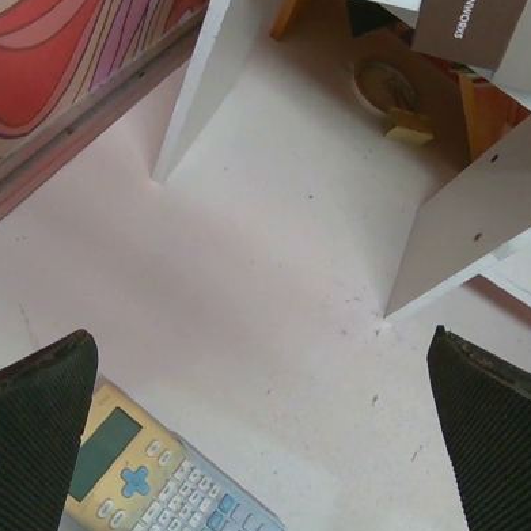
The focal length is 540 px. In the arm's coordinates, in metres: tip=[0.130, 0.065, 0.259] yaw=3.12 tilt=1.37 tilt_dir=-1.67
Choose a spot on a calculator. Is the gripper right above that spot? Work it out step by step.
Calculator: at (181, 523)
Spot straight below the gripper: (125, 461)
Gap right in the image: about 0.040 m
Gap up in the image: about -0.036 m
Image right, in the arm's axes = (cos(yaw), sin(yaw)) = (cos(3.12), sin(3.12)) = (-1.000, 0.022)
Image up, in the arm's axes = (-sin(yaw), cos(yaw)) = (-0.022, -1.000)
Move = gap right * image right + gap up * image up = 0.040 * (-1.000, 0.022) + (-0.036) * (-0.022, -1.000) = (-0.039, 0.037) m
Target = tip + move = (0.130, 0.065) + (-0.039, 0.037) = (0.091, 0.102) m
Length of the move = sqrt((-0.039)^2 + 0.037^2) = 0.054 m
Lined up (within 0.02 m)? 0.054 >= 0.02, so no
